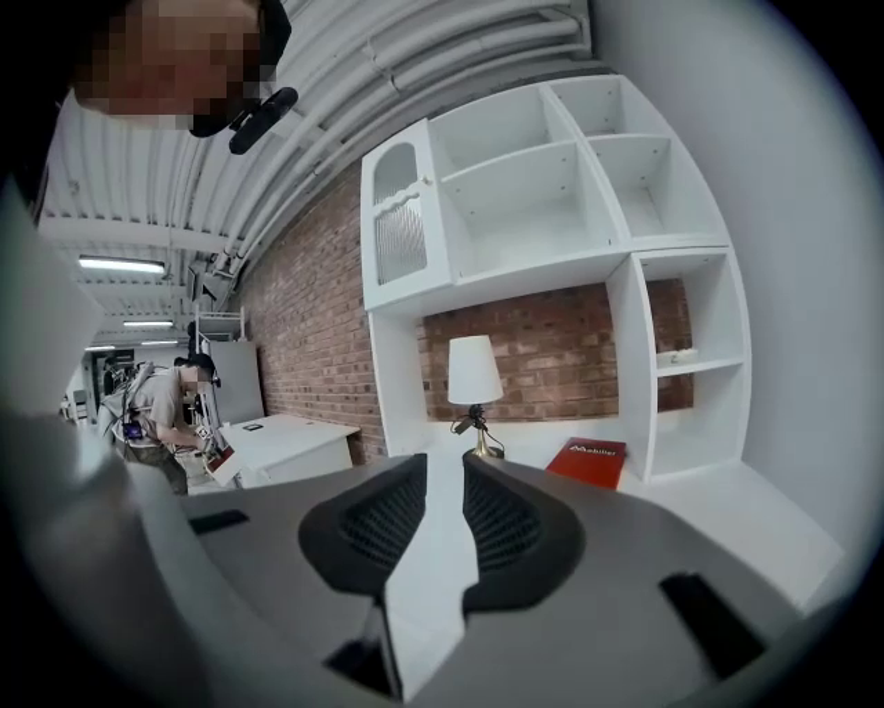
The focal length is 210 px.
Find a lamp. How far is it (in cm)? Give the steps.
Location: (474, 379)
Edges: (449, 396), (502, 396)
Apparent span = 502 - 449 = 53 px
Physical span ≈ 14.1 cm
Distance = focal length × physical span / apparent span = 210 × 14.1 / 53 = 55.9 cm
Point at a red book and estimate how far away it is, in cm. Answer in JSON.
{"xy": [587, 461], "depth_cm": 43.0}
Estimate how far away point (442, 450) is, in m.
0.718
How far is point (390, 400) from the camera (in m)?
0.656
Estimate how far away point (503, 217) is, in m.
0.666
